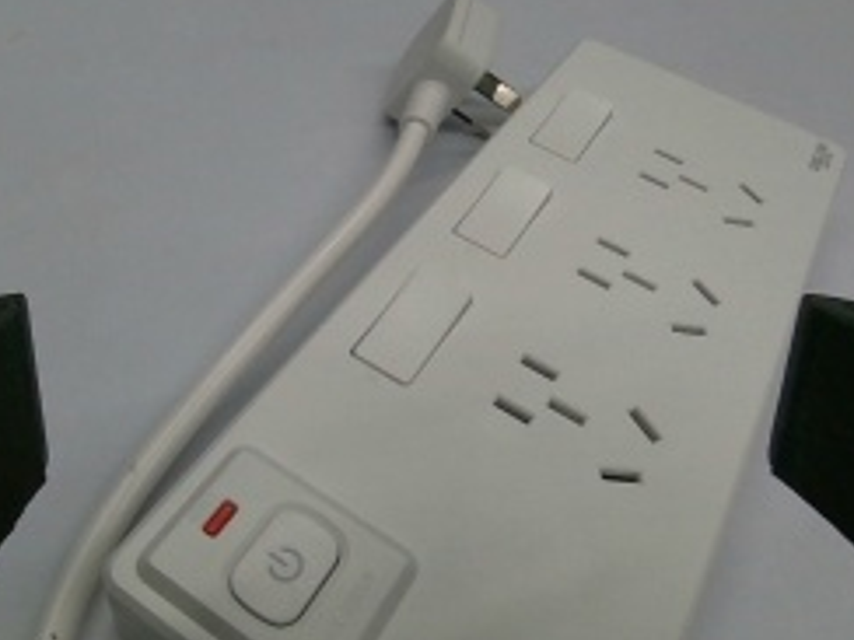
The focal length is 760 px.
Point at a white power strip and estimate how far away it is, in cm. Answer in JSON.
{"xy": [414, 564], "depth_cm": 13.0}
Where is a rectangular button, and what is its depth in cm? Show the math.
Location: (400, 340)
Opposite edges: (389, 307), (439, 344)
Size in the image = √((439 - 389)² + (344 - 307)²) = 62 px
True size ≈ 1.3 cm
Distance = focal length · true size / size in the image = 760 · 1.3 / 62 = 15.9 cm
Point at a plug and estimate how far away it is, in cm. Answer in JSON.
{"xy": [442, 75], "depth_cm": 21.8}
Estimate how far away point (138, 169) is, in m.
0.218
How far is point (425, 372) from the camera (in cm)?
15.5
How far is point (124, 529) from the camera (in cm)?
15.0
